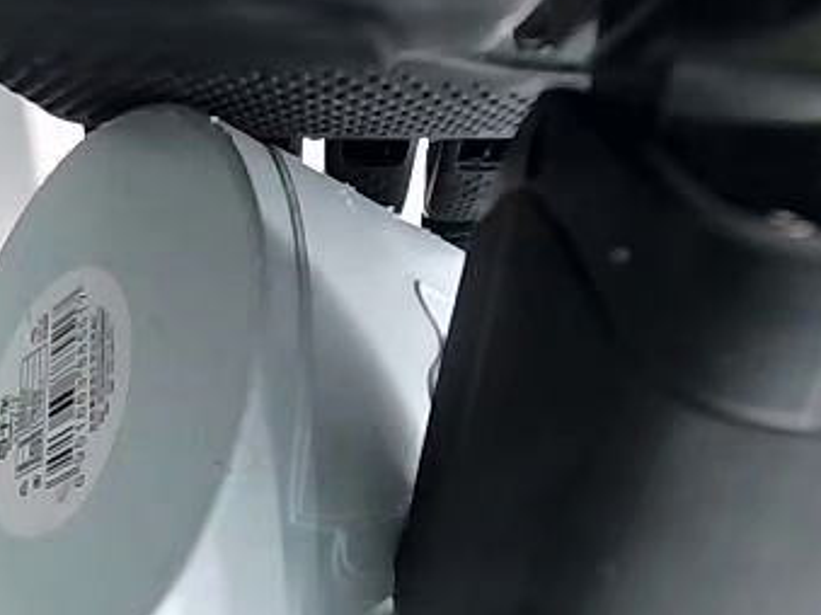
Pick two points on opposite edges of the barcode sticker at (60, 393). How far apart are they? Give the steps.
Physical size: about 3.1 cm
Edge pixels: (28, 533), (90, 269)
Size in the image = sqrt((90 - 28)^2 + (533 - 269)^2) = 271 px
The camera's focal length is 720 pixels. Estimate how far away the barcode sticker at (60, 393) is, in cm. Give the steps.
Distance = focal length * physical size / size in the image = 720 * 3.1 / 271 = 8.2 cm
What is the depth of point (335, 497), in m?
0.07
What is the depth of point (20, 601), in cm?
7.9
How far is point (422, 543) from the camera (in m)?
0.07
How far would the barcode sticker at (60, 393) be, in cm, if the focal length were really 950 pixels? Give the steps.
Distance = focal length * physical size / size in the image = 950 * 3.1 / 271 = 10.9 cm
